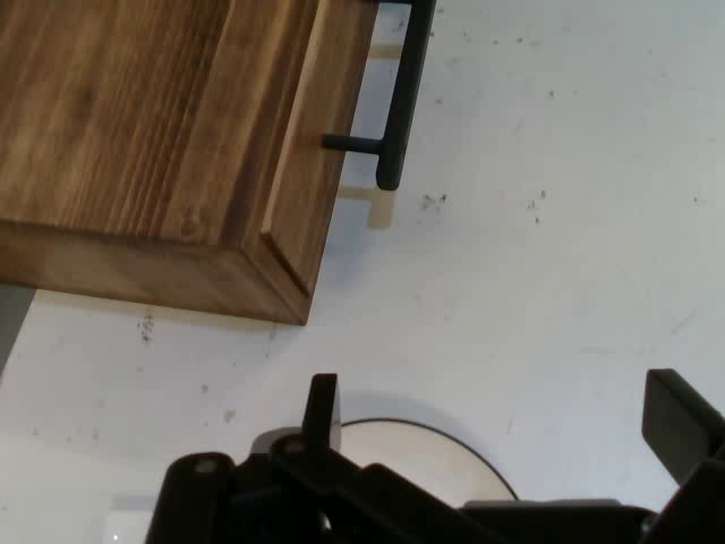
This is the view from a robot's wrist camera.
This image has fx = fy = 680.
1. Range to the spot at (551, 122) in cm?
Depth: 51.3cm.
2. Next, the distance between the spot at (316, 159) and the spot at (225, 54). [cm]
Estimated: 8.6cm.
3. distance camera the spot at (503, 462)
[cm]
43.0cm from the camera.
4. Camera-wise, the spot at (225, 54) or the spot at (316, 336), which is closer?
The spot at (225, 54) is closer.
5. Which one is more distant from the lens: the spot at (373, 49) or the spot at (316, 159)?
The more distant is the spot at (373, 49).
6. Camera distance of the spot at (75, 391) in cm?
Depth: 49.6cm.
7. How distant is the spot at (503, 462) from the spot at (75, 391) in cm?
Close to 30.3cm.
